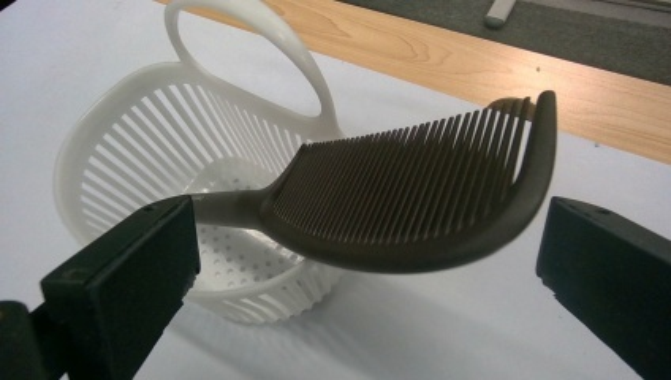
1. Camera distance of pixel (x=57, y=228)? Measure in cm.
24.7 centimeters
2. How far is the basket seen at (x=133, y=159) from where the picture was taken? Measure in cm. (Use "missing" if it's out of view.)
19.6 centimeters
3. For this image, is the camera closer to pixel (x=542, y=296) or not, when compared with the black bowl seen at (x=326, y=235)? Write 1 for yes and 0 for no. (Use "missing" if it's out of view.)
missing
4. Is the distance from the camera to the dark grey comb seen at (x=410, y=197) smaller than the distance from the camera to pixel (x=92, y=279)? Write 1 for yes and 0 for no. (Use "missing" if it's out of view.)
0
